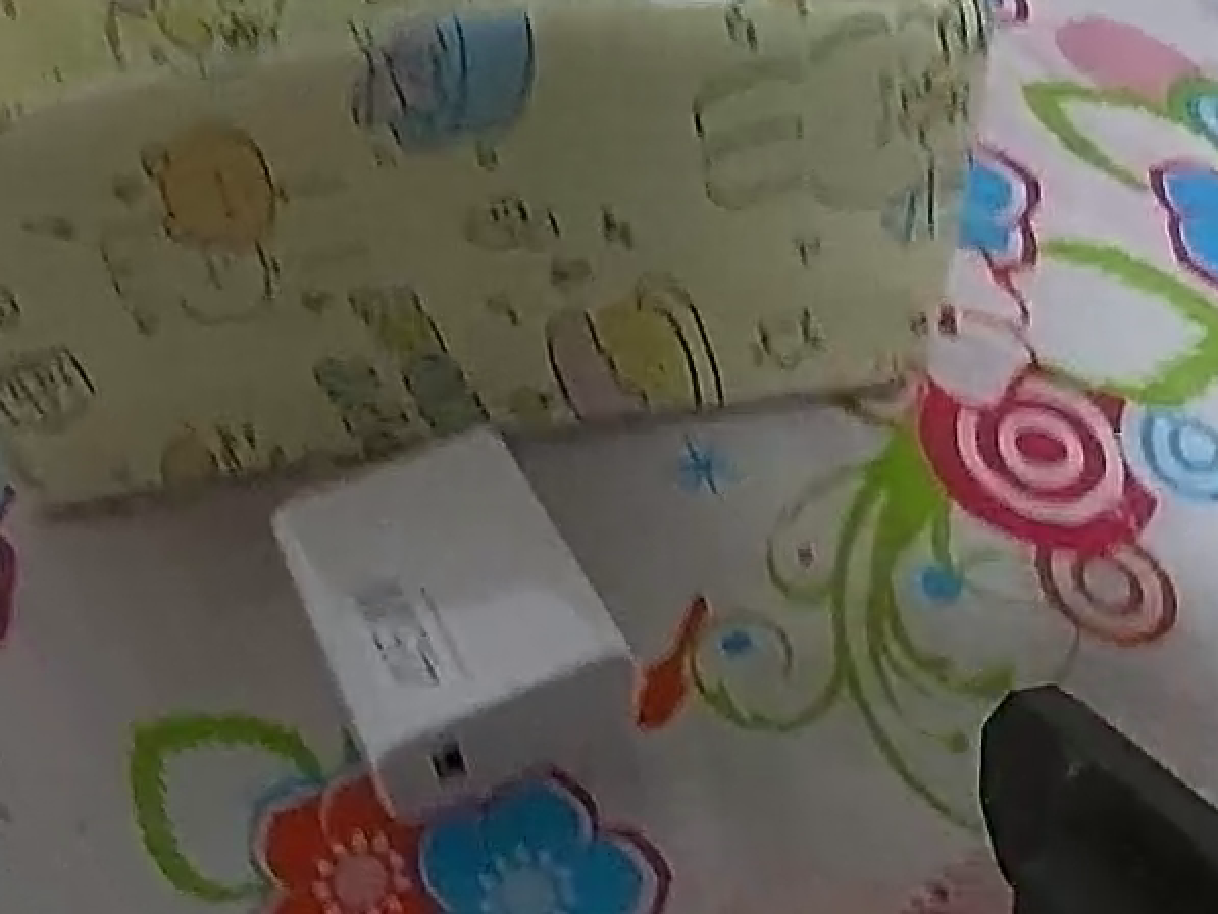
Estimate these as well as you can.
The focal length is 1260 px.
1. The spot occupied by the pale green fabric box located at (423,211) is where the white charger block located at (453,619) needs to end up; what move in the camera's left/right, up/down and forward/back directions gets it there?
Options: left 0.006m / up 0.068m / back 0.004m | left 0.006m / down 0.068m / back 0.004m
left 0.006m / up 0.068m / back 0.004m
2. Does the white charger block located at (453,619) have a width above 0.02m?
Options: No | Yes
Yes
